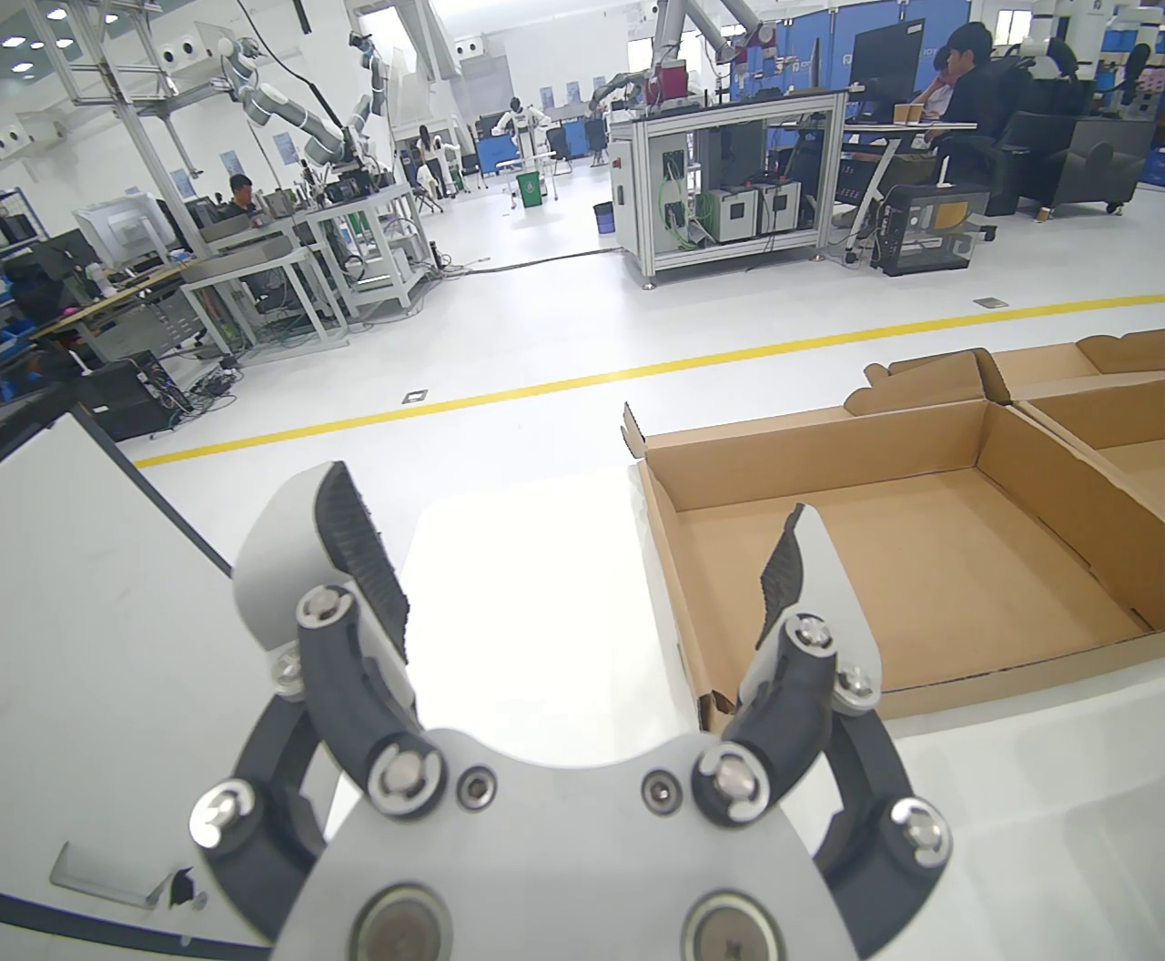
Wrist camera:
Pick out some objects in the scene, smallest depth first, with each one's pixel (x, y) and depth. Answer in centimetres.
1. open cardboard box: [985, 555], 31.7 cm
2. black monitor: [885, 61], 212.8 cm
3. metal frame workbench: [832, 105], 233.8 cm
4. black computer tower: [130, 397], 242.6 cm
5. blue partition panel: [800, 38], 248.4 cm
6. metal frame workbench: [258, 352], 336.9 cm
7. black monitor: [204, 210], 341.9 cm
8. metal frame workbench: [382, 281], 351.8 cm
9. blue trash bin: [604, 212], 423.0 cm
10. green trash bin: [529, 184], 577.0 cm
11. blue partition panel: [491, 151], 581.8 cm
12. blue partition panel: [577, 143], 592.8 cm

